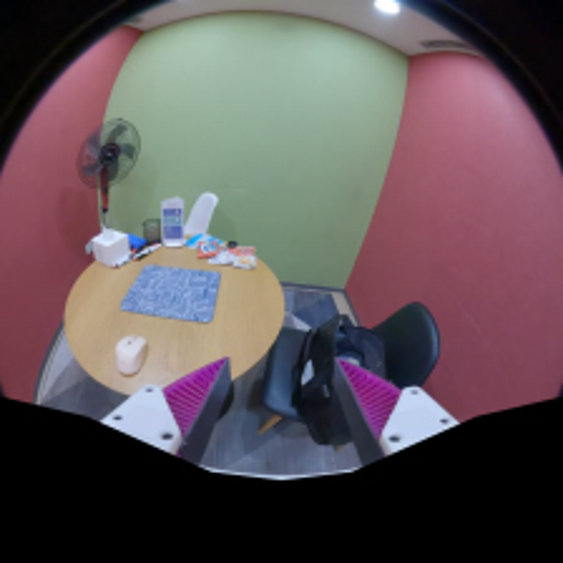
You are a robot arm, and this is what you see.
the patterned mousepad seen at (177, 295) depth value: 0.63 meters
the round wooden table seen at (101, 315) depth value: 0.48 meters
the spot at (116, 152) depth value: 0.80 meters
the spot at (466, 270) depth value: 0.79 meters
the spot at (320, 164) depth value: 1.44 meters
